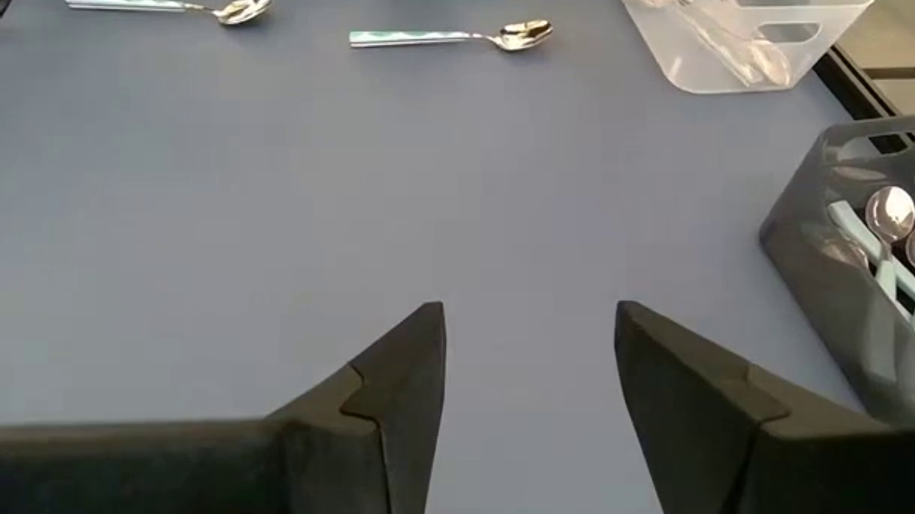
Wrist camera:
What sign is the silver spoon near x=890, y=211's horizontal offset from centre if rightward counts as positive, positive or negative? positive
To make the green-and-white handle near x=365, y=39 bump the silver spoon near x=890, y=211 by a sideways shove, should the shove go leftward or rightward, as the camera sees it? rightward
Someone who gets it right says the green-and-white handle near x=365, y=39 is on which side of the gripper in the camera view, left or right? left
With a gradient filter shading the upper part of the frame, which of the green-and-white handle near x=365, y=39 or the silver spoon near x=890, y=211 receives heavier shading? the green-and-white handle
